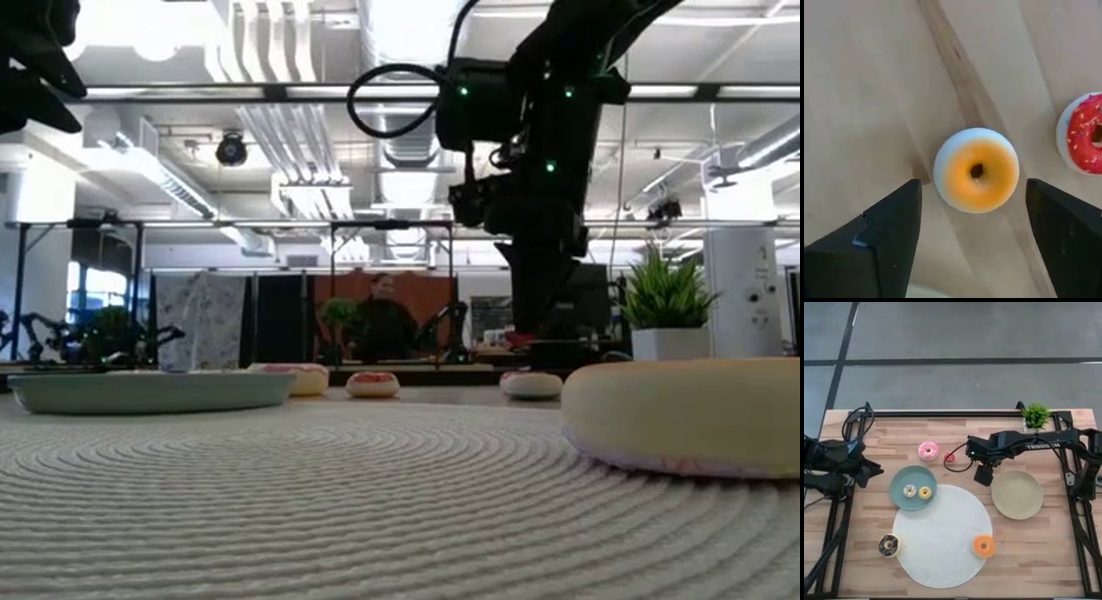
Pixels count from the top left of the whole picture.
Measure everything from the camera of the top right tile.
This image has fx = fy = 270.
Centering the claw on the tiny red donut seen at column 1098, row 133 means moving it 2.9 in right and 0.3 in up.
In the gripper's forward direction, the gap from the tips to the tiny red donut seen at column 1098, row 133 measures 2.2 in.
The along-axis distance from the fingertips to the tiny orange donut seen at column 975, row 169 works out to 1.9 in.
